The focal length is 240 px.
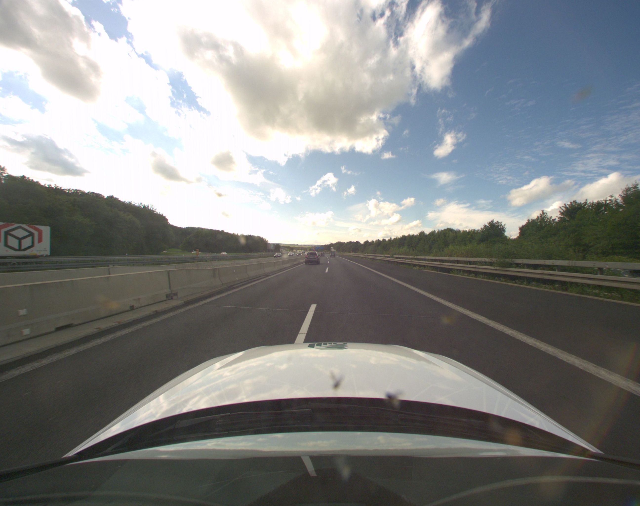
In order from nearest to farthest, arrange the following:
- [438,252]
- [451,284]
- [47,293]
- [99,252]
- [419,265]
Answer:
1. [47,293]
2. [451,284]
3. [438,252]
4. [419,265]
5. [99,252]

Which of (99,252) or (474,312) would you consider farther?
(99,252)

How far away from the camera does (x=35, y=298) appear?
4259 mm

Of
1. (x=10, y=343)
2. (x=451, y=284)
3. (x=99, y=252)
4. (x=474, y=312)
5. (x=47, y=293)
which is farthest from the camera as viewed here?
(x=99, y=252)

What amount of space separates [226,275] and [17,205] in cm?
4308

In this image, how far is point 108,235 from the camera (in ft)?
174

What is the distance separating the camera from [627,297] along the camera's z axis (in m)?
6.80

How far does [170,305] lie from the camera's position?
6874 millimetres

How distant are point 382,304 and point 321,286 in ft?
14.1

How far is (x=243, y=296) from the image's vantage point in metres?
8.63

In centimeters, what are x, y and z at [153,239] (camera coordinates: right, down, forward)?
(-4978, -351, 6956)

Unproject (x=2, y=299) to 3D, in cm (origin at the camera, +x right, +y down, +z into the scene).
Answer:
(-517, 75, 384)

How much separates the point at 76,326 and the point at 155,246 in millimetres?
79841

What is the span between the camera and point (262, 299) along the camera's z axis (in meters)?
8.07

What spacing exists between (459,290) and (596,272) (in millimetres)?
5135

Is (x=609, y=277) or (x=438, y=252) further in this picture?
(x=438, y=252)

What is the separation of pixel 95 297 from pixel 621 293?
13755 mm

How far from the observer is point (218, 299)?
800 centimetres

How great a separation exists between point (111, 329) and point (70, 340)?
0.76 metres

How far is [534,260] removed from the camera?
9.90 m

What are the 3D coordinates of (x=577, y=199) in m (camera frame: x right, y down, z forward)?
(42.48, -8.61, 40.21)

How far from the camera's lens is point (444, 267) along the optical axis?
1749cm

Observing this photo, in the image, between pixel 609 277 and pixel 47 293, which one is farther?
pixel 609 277
